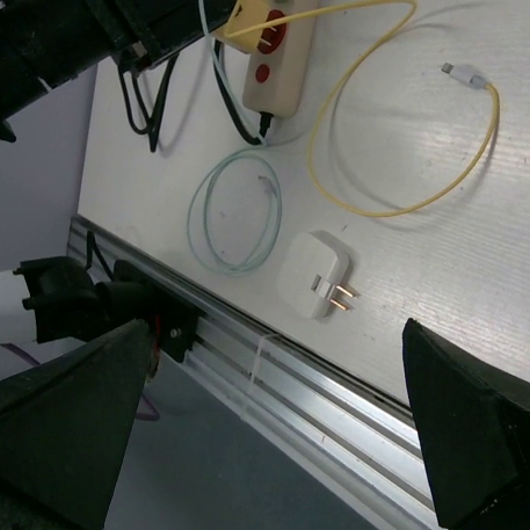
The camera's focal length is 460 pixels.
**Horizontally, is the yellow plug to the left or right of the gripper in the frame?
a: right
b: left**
b

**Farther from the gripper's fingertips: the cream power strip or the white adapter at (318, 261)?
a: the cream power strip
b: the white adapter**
a

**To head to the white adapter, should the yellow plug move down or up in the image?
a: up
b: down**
b

